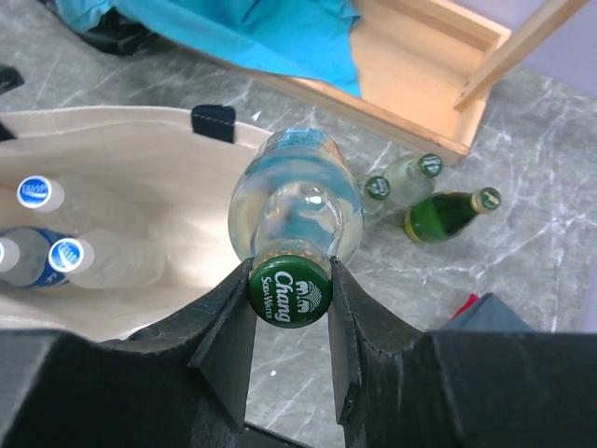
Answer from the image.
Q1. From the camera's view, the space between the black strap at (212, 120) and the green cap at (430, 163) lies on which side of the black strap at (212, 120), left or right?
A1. right

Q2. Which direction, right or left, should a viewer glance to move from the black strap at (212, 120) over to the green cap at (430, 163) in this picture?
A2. right

